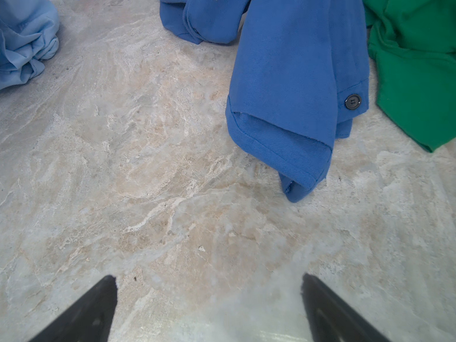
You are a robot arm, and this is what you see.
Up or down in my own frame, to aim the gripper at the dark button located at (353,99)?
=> It's up.
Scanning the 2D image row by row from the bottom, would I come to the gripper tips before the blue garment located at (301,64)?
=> Yes.
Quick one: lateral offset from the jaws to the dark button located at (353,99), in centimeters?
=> It's 20.1 cm right.
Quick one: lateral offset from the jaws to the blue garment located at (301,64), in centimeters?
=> It's 10.7 cm right.
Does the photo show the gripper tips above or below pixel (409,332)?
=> In the photo, the gripper tips are above pixel (409,332).
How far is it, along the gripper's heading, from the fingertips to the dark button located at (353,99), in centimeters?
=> The dark button located at (353,99): 22.7 cm.
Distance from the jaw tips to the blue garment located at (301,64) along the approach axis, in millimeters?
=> 199 mm in the pointing direction.
